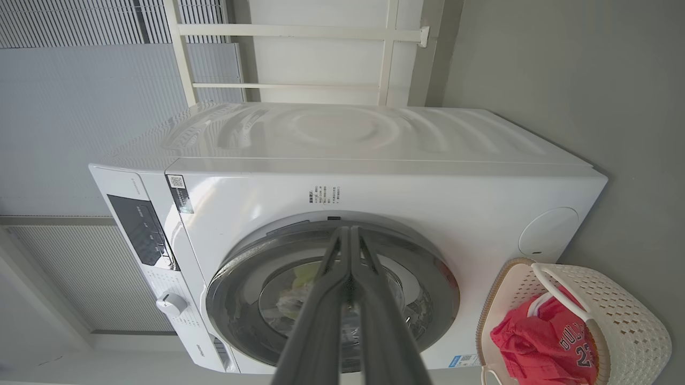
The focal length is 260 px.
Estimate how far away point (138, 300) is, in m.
1.475
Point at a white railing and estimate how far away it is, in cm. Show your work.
Pixel: (391, 35)
Endpoints: (174, 52), (392, 52)
Apparent size = 392 - 174 = 218 px
Actual size ≈ 72.1 cm
Depth = focal length · actual size / apparent size = 260 · 72.1 / 218 = 86.0 cm
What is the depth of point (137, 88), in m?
0.943
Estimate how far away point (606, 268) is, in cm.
38.3
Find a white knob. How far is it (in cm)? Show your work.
Pixel: (172, 305)
Endpoints: (161, 296), (181, 312)
Apparent size = √((181 - 161)² + (312 - 296)²) = 26 px
Actual size ≈ 4.9 cm
Depth = focal length · actual size / apparent size = 260 · 4.9 / 26 = 49.0 cm
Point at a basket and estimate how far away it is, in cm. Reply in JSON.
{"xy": [629, 332], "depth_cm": 29.1}
